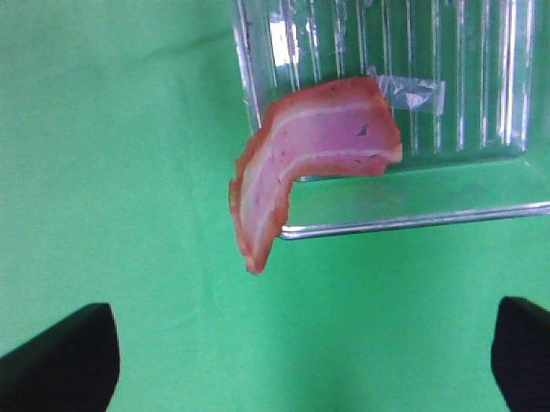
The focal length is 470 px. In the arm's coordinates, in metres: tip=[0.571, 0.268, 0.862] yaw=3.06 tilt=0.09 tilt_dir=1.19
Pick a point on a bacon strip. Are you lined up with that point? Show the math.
Bacon strip: at (332, 128)
Spot straight below the gripper: (307, 164)
Offset right in the picture: about 0.012 m
Offset up in the picture: about 0.018 m
Picture right, in the arm's axes = (cos(yaw), sin(yaw)) = (cos(3.06), sin(3.06)) = (-0.997, 0.082)
Picture up, in the arm's axes = (-sin(yaw), cos(yaw)) = (-0.082, -0.997)
Move = offset right * picture right + offset up * picture up = 0.012 * (-0.997, 0.082) + 0.018 * (-0.082, -0.997) = (-0.013, -0.017) m
New position = tip + move = (0.571, 0.268) + (-0.013, -0.017) = (0.558, 0.251) m
Length of the move = sqrt((-0.013)^2 + (-0.017)^2) = 0.021 m
Lined up (within 0.02 m)? 0.021 >= 0.02, so no
